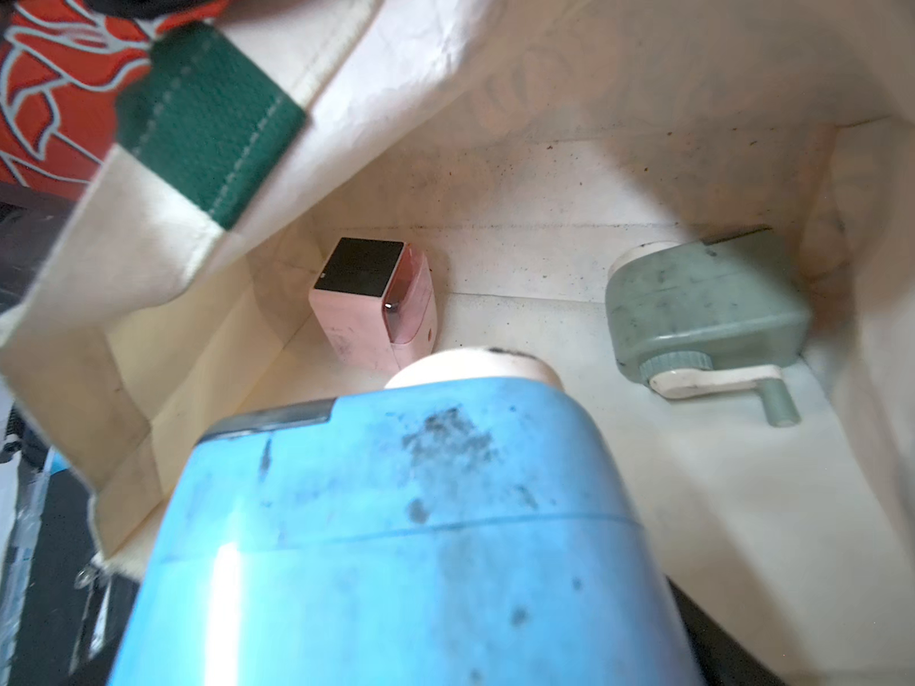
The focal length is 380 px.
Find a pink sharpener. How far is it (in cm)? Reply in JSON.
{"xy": [377, 303], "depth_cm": 22.0}
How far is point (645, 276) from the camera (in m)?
0.207
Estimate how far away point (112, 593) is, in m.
0.228
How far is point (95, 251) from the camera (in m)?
0.101
